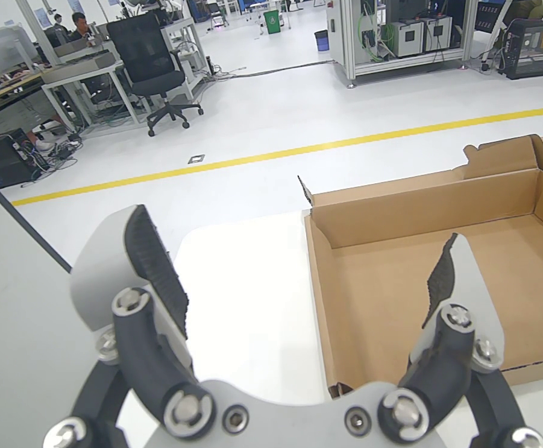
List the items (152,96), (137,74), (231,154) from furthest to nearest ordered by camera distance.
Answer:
(152,96), (137,74), (231,154)

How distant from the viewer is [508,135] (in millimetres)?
1686

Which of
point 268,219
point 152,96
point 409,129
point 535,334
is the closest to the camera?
point 535,334

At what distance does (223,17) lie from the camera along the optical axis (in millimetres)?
5892

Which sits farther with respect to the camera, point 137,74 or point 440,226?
point 137,74

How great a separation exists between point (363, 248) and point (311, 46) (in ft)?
15.615

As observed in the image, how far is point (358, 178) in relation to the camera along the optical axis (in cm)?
172.3

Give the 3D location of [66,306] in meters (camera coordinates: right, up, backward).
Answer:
(-0.380, -0.152, -0.553)

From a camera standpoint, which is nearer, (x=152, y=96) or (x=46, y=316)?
(x=46, y=316)

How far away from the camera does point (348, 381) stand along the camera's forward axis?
0.734 feet

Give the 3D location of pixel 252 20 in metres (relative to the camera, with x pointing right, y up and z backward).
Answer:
(-0.418, 4.291, -5.928)

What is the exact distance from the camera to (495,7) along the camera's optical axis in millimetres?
2352

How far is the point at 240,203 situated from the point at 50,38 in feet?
15.185

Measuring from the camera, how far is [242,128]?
2.663 m

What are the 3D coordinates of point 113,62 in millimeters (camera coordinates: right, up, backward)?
(-1754, 1789, -3220)

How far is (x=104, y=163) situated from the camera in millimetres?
2762

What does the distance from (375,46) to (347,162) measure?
169.0 centimetres

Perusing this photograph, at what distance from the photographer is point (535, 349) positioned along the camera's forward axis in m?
0.240

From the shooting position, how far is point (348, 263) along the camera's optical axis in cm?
37.5

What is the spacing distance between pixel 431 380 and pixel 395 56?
3.412 metres

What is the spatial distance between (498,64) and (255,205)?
284.0 cm

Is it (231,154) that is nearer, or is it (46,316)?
(46,316)

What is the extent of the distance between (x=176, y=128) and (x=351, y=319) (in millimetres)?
3110
